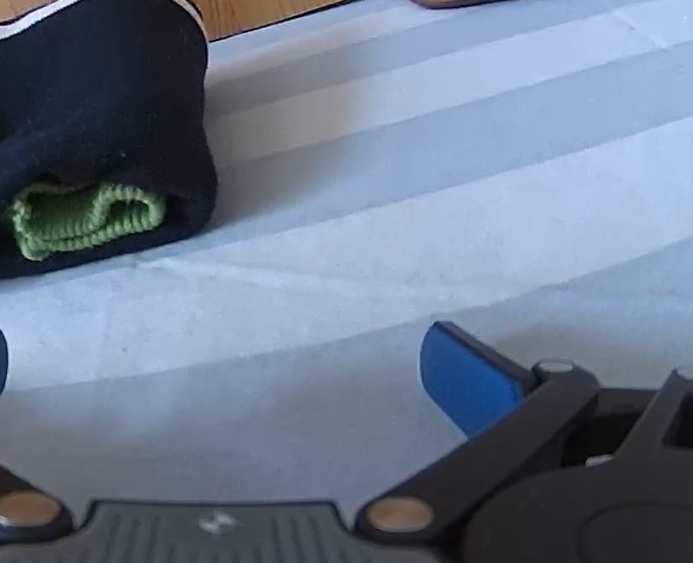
Please report the distance between the lens and the point at (54, 203).
A. 0.09 meters B. 0.15 meters C. 0.05 meters D. 0.24 meters
Answer:
D
How much greater is the camera distance to the point at (442, 376) than to the point at (594, 532)?
A. 0.04 meters B. 0.07 meters
Answer:
B
Find the distance between the point at (150, 122) and the camera.
A. 0.23 meters B. 0.43 meters
Answer:
A
In terms of distance to the camera, which is greater: the point at (466, 466) or the point at (171, 175)?
A. the point at (171, 175) B. the point at (466, 466)
Answer:
A
